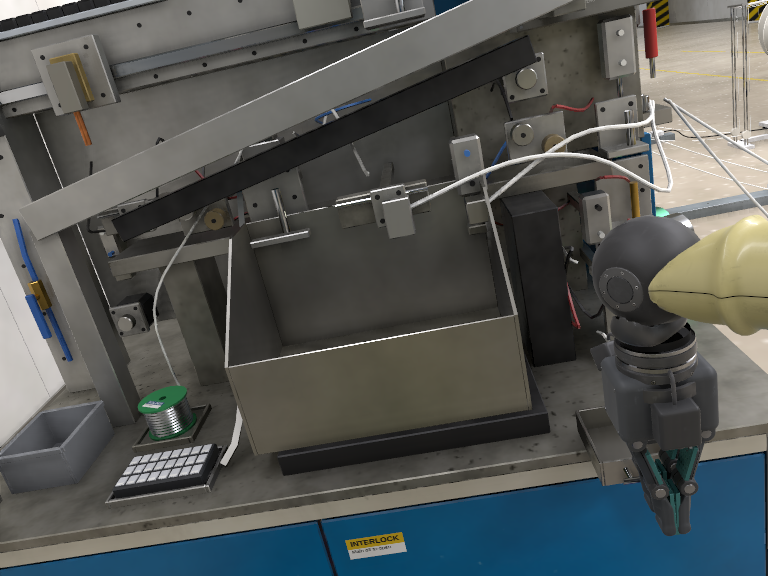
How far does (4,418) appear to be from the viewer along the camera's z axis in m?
2.550

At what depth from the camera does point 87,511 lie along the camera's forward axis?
80.5 centimetres

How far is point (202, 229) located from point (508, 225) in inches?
18.09

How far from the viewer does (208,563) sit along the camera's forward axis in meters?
0.785

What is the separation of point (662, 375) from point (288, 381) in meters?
0.415

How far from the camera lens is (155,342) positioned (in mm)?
1325

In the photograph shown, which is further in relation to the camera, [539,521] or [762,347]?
[762,347]

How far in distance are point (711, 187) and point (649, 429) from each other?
152.42 inches

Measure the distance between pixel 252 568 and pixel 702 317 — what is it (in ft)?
1.996

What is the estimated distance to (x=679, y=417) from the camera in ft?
1.628

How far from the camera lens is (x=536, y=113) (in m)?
0.966

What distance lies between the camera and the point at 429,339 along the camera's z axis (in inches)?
28.41

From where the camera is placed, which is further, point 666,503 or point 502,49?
point 502,49

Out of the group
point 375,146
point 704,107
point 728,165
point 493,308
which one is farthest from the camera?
point 704,107

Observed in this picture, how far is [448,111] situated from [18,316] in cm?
241.9

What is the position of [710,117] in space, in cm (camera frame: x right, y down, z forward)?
(299.4, -156.3, 581.4)

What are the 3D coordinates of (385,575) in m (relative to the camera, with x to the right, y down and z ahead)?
(0.002, 0.355, 0.783)

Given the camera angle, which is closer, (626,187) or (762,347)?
(626,187)

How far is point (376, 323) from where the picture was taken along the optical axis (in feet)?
3.163

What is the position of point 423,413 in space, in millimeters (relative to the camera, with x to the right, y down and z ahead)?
(47, 150, 757)

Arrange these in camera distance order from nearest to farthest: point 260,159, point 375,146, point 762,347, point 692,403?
1. point 692,403
2. point 260,159
3. point 375,146
4. point 762,347

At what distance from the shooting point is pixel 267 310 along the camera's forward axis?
3.087 feet

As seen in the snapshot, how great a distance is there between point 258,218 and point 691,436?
645 millimetres
